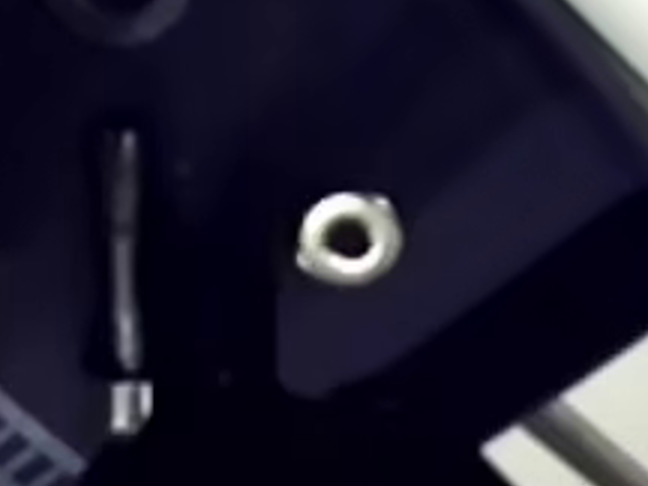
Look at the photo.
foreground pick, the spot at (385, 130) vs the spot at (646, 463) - the spot at (385, 130)
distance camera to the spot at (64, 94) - 17 cm
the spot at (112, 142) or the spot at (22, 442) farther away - the spot at (22, 442)
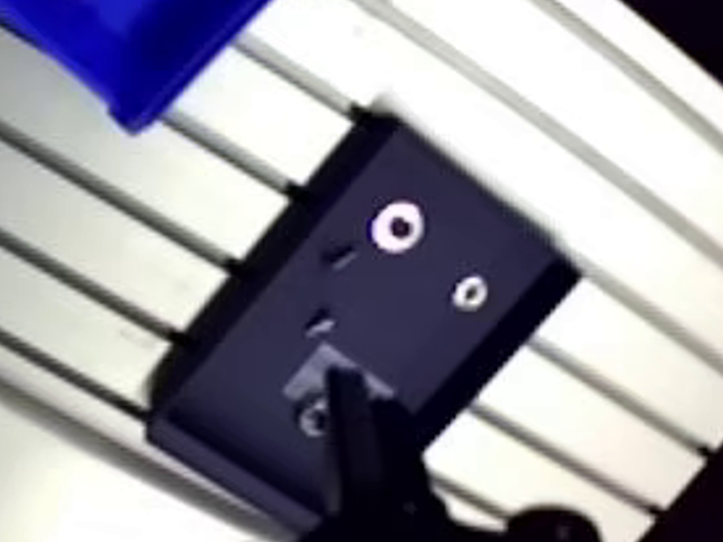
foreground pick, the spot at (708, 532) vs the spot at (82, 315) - the spot at (82, 315)
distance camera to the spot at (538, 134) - 50 cm
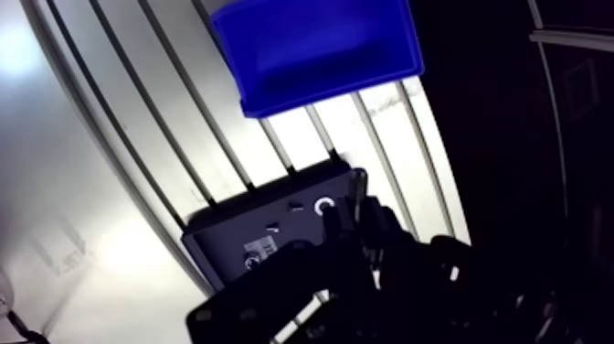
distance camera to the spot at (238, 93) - 36 cm
